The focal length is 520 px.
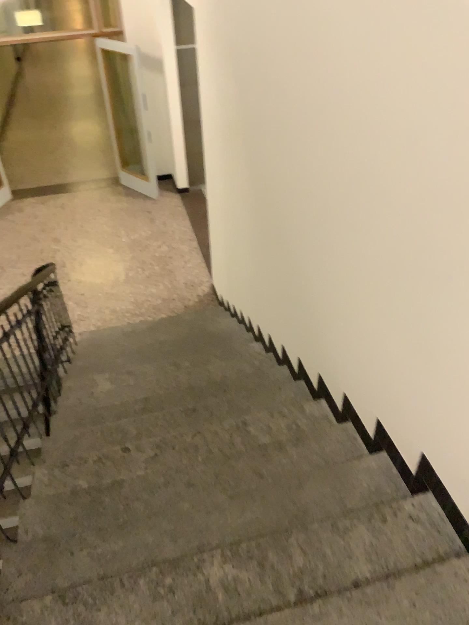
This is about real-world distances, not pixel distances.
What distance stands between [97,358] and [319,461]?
2.59 m

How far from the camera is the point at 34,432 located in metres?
2.93

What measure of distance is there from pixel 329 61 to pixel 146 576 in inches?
79.1

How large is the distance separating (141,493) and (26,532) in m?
0.48

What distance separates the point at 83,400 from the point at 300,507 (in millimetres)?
1916

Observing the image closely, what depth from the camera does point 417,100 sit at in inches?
62.9

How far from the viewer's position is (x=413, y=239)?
5.75 ft

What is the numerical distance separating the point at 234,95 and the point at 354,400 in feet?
7.92

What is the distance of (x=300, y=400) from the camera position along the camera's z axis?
2.91 meters

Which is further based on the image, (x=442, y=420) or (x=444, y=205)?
(x=442, y=420)

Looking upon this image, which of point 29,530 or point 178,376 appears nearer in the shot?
point 29,530

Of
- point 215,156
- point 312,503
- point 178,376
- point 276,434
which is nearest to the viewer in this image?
point 312,503

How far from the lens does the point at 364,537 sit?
1.79 m

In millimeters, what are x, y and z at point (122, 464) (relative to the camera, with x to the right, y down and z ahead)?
(-541, 768, 2537)

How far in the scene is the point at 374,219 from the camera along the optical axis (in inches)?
79.3

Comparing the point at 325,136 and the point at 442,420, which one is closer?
the point at 442,420

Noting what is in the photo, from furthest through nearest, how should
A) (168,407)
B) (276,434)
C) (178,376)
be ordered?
(178,376) > (168,407) > (276,434)

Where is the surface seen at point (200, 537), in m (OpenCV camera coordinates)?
(-0.12, 0.85, 1.92)

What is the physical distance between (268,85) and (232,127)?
1123mm

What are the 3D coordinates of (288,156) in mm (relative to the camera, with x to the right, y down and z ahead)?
(299, -816, 2848)

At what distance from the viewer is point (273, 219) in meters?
3.34

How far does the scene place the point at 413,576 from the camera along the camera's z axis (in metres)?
1.62

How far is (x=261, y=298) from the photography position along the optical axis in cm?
397
